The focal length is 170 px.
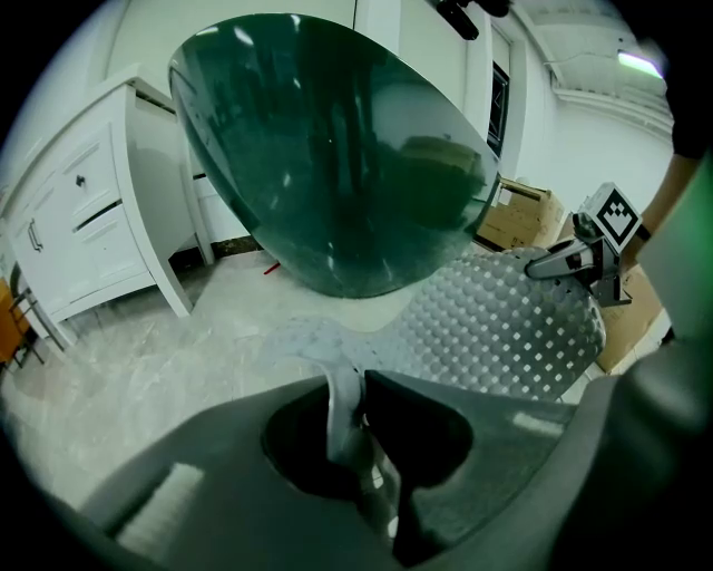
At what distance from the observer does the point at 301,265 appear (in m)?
0.439

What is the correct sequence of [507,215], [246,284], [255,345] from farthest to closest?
[507,215], [246,284], [255,345]

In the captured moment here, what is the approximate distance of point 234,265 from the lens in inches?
27.33

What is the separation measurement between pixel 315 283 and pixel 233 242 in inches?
23.86

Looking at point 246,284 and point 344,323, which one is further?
point 246,284

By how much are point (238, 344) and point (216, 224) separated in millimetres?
659

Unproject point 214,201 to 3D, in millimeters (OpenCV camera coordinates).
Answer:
(-675, -400, 595)

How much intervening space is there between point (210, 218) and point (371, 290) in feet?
2.756

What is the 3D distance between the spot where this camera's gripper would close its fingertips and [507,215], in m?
1.388

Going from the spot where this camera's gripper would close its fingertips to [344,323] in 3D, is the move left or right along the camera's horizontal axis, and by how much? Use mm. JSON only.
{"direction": "left", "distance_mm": 47}

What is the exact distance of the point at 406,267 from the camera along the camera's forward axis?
0.489 metres

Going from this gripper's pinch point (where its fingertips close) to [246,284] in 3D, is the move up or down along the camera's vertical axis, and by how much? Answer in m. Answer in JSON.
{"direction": "up", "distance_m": 0.059}

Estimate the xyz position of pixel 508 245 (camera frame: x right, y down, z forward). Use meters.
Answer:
(1.059, -0.288, 0.942)

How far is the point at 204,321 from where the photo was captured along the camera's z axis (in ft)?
1.370

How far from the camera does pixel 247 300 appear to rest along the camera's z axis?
1.687 feet

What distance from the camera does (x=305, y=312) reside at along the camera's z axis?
19.20 inches

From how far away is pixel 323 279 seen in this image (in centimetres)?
47.2

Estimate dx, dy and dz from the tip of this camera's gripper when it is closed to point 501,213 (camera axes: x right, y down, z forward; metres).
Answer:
(0.996, -0.566, 0.807)

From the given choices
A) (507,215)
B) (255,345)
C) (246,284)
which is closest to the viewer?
(255,345)

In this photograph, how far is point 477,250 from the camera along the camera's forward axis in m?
1.057

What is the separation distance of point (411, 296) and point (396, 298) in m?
0.062

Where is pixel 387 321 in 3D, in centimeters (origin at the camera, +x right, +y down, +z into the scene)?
(8.2, 10.2, 47.7)

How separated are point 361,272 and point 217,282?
0.611 metres

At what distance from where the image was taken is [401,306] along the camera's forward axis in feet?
1.754

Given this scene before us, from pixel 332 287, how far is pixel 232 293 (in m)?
0.389

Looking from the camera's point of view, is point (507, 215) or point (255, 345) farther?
point (507, 215)

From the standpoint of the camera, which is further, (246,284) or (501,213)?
(501,213)
